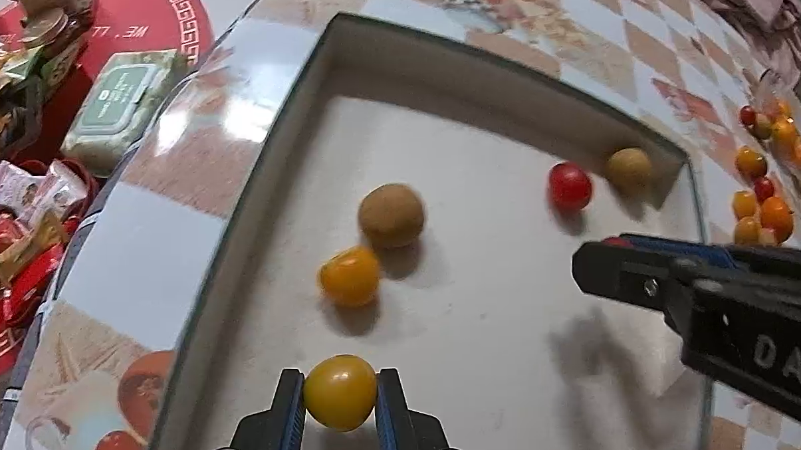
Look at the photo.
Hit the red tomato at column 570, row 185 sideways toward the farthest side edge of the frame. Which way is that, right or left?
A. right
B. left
B.

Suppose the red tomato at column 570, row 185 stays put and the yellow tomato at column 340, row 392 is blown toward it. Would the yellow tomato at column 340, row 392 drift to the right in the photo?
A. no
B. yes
B.

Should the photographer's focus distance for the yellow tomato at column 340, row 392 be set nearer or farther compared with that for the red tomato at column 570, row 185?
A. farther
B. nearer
B.

